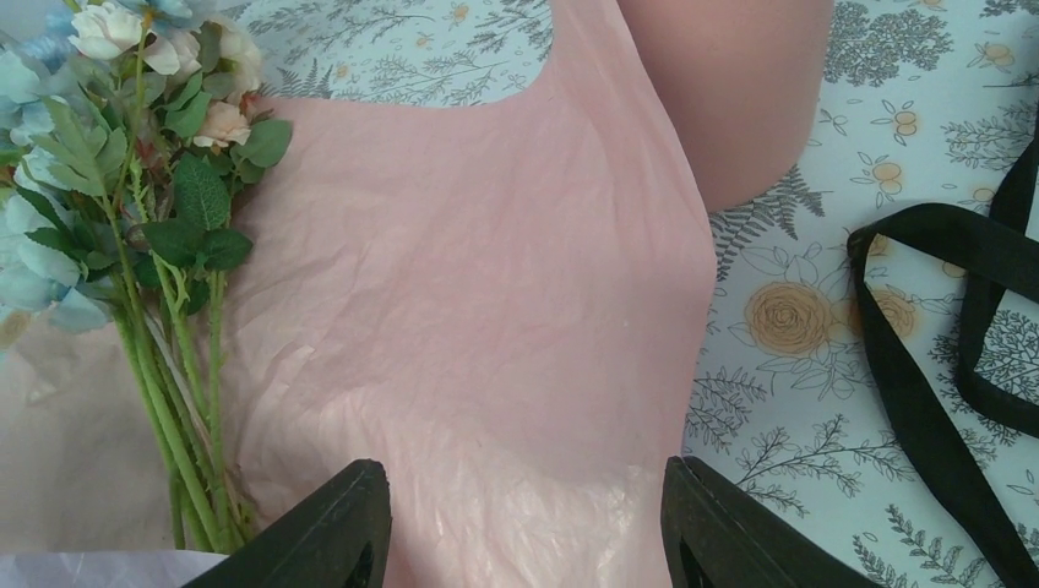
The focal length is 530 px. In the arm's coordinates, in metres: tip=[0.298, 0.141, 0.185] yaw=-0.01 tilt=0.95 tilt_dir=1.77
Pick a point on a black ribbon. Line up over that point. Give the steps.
Black ribbon: pixel (975, 241)
Where the gripper would land: (645, 537)
Offset right in the picture: about 0.163 m
Offset up in the picture: about 0.121 m
Picture right, in the arm's axes = (cos(yaw), sin(yaw)) = (cos(-0.01), sin(-0.01)) = (1.000, -0.010)
Picture up, in the arm's axes = (-sin(yaw), cos(yaw)) = (0.010, 1.000)
Move = offset right * picture right + offset up * picture up = 0.163 * (1.000, -0.010) + 0.121 * (0.010, 1.000) = (0.164, 0.119) m
Goal = tip + move = (0.298, 0.141) + (0.164, 0.119) = (0.462, 0.260) m
Distance to move = sqrt(0.164^2 + 0.119^2) = 0.203 m
Lined up before moving (within 0.02 m)? 0.203 >= 0.02, so no
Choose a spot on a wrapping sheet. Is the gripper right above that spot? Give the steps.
Wrapping sheet: pixel (467, 315)
Where the gripper would land: (645, 537)
Offset right in the picture: about -0.091 m
Offset up in the picture: about 0.123 m
Picture right, in the arm's axes = (cos(yaw), sin(yaw)) = (cos(-0.01), sin(-0.01)) = (1.000, -0.010)
Picture up, in the arm's axes = (-sin(yaw), cos(yaw)) = (0.010, 1.000)
Move = offset right * picture right + offset up * picture up = -0.091 * (1.000, -0.010) + 0.123 * (0.010, 1.000) = (-0.090, 0.124) m
Goal = tip + move = (0.298, 0.141) + (-0.090, 0.124) = (0.208, 0.265) m
Distance to move = sqrt((-0.090)^2 + 0.124^2) = 0.153 m
Lined up (within 0.02 m)? 0.153 >= 0.02, so no
